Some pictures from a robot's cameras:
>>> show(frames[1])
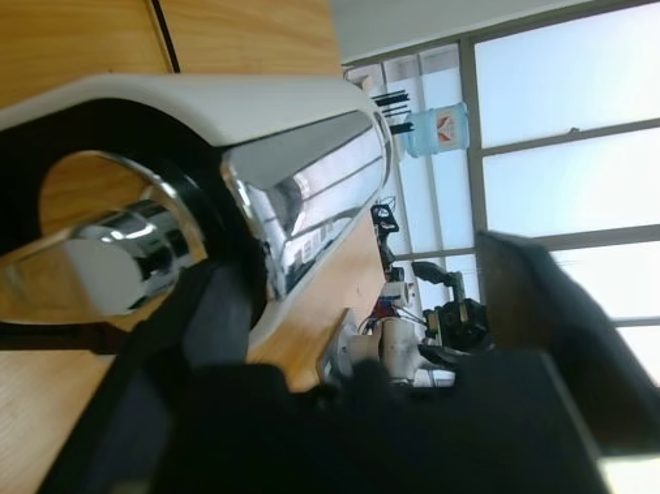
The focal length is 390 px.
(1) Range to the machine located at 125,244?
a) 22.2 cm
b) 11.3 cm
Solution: b
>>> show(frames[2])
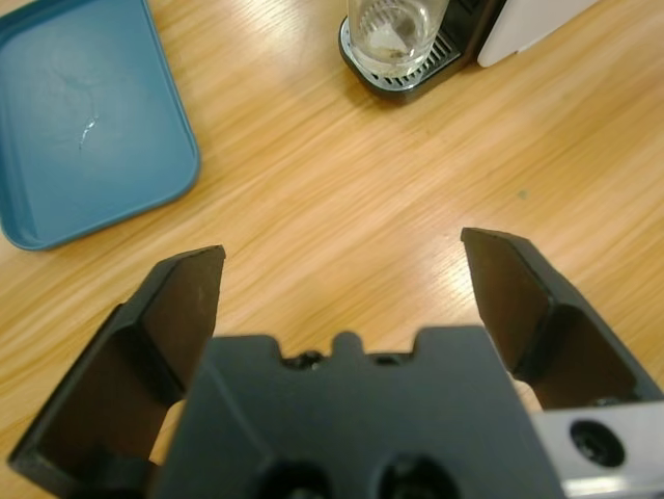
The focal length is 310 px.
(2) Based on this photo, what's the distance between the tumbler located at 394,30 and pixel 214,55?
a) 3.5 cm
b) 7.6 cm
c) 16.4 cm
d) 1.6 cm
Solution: c
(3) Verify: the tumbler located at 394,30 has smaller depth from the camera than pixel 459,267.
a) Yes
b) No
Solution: a
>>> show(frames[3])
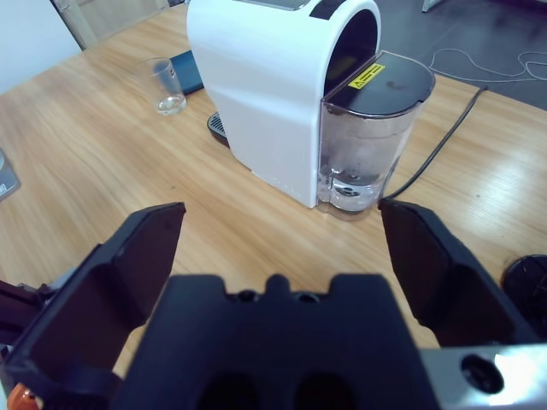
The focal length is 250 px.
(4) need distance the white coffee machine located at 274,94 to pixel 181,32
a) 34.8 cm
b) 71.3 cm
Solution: b
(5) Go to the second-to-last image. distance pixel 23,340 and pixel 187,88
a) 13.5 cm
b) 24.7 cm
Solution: b
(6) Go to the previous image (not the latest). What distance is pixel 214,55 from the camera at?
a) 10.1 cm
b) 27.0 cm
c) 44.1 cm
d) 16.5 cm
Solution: b
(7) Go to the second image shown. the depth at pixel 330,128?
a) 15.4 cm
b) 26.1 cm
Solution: b
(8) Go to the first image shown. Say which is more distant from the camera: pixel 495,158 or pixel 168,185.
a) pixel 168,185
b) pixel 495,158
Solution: b
